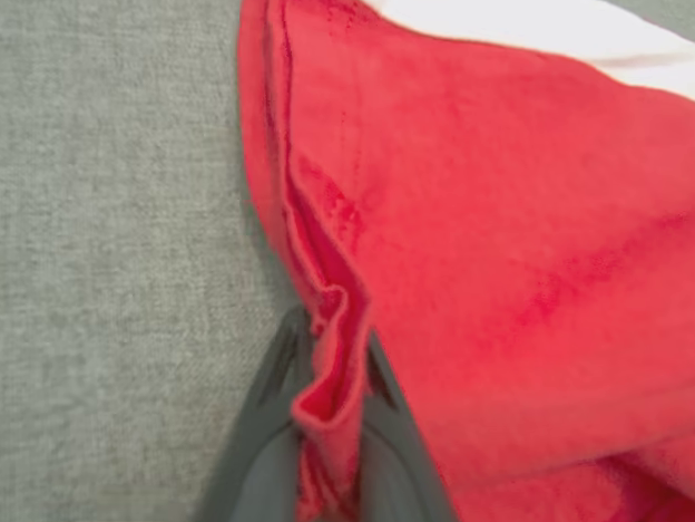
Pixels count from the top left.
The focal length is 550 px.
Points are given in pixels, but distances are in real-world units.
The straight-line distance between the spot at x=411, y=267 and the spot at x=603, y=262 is 5 centimeters.
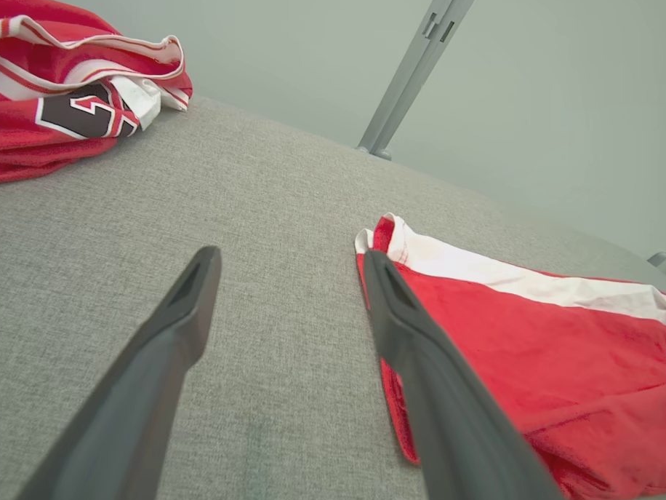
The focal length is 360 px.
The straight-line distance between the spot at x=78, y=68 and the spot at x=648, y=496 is 44 centimeters.
